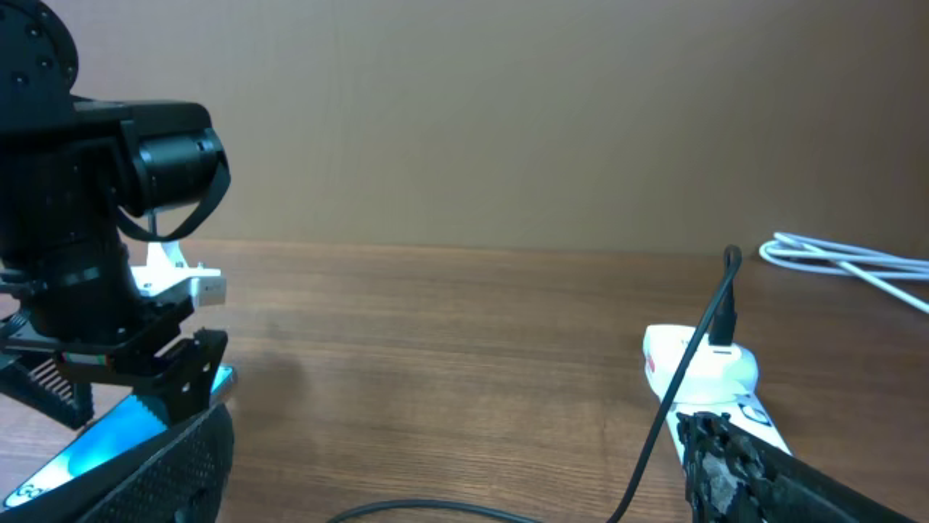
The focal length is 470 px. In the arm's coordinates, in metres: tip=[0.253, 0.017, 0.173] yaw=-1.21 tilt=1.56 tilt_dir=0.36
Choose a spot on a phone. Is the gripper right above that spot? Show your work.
Phone: pixel (131, 426)
Going straight down, the gripper lands: below the picture
Error right in the picture ≈ -0.240 m
Error up in the picture ≈ 0.182 m
Picture right, in the arm's axes = (cos(yaw), sin(yaw)) = (cos(-1.21), sin(-1.21)) = (0.353, -0.936)
Picture up, in the arm's axes = (-sin(yaw), cos(yaw)) = (0.936, 0.353)
Move = error right × picture right + error up × picture up = -0.240 × (0.353, -0.936) + 0.182 × (0.936, 0.353) = (0.086, 0.289) m
Target = tip + move = (0.253, 0.017) + (0.086, 0.289) = (0.339, 0.306) m
Length of the move = √(0.086² + 0.289²) = 0.302 m
Lined up (within 0.02 m)? 0.302 ≥ 0.02, so no
